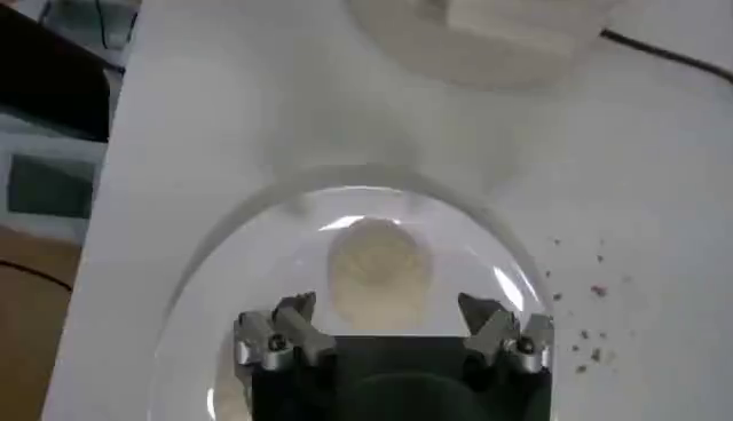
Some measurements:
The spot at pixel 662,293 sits 354 millimetres from the camera.
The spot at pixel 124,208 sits 313 millimetres from the camera.
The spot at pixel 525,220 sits 350 millimetres from the camera.
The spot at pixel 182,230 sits 316 millimetres from the camera.
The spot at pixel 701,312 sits 356 millimetres from the camera.
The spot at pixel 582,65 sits 379 millimetres from the camera.
